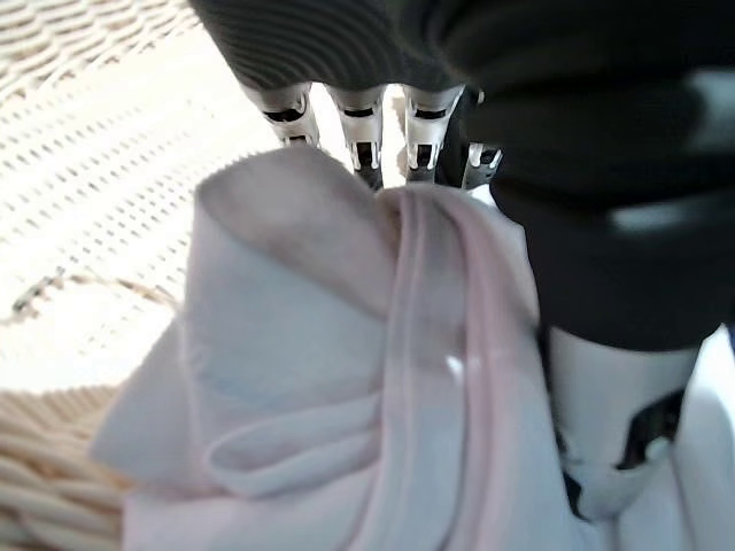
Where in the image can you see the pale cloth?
(334, 378)

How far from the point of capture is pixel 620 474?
0.271 feet

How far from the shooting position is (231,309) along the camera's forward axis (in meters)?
0.09

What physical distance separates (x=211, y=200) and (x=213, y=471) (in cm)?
6.6

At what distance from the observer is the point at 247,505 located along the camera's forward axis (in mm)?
82

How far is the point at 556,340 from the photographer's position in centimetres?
7.3

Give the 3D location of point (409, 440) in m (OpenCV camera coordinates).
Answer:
(0.007, 0.031, 0.078)

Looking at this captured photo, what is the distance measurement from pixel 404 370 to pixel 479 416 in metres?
0.02

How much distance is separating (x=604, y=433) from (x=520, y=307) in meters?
0.03

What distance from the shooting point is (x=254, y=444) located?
0.276ft

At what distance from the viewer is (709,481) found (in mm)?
95

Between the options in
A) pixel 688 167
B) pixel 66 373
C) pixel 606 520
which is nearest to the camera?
pixel 688 167

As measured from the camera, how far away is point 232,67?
0.08 m

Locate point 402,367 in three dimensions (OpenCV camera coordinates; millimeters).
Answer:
(6, 17, 83)

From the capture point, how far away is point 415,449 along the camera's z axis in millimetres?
78

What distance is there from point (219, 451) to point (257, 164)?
7.3 cm

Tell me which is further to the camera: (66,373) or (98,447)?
(66,373)

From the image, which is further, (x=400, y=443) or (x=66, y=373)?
(x=66, y=373)
